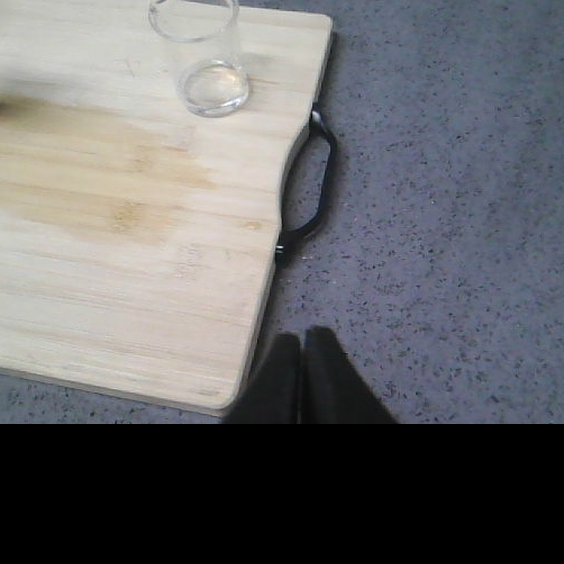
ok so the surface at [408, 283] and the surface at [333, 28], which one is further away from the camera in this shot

The surface at [333, 28]

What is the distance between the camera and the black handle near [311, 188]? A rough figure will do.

13in

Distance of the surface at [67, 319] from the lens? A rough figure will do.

11in

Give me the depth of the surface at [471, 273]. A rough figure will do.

11in

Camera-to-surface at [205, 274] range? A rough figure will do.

11in

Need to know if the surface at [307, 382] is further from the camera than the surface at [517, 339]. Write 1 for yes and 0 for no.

0

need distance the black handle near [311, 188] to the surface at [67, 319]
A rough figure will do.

6in

